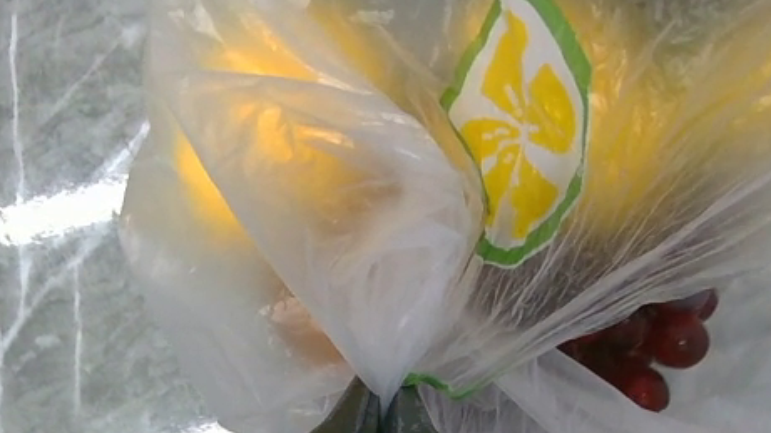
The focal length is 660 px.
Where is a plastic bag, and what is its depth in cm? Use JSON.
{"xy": [487, 127], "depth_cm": 20.9}
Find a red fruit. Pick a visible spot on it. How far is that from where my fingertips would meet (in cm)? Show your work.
Where the fingertips would meet: at (389, 386), depth ≈ 14.9 cm
Red fruit: at (676, 345), depth ≈ 24.7 cm
Ahead = object depth - fingertip depth = 24.7 - 14.9 = 9.8 cm
Right of the fingertips ≈ 10.4 cm
Down from the fingertips ≈ -0.4 cm
Straight-line distance = √(ahead² + right² + down²) = √(9.8² + 10.4² + (-0.4)²) = 14.3 cm
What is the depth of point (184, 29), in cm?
23.0
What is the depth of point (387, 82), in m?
0.214
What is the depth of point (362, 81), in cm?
21.0
